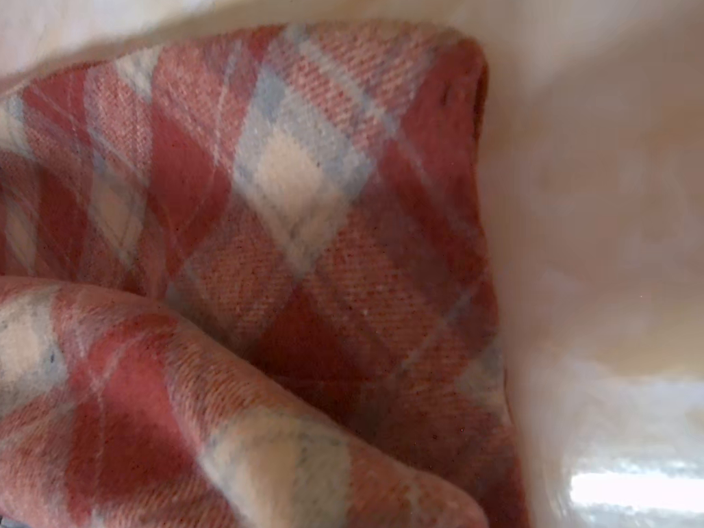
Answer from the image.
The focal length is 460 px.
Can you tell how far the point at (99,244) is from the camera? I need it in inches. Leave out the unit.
8.5
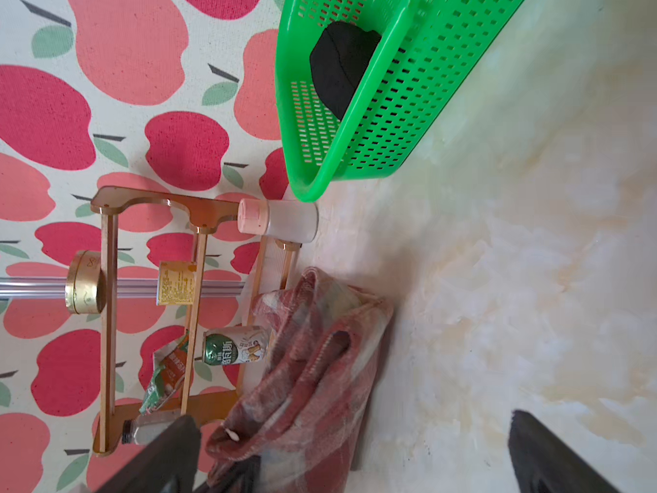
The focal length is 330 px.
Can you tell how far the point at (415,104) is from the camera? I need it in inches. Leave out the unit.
10.0
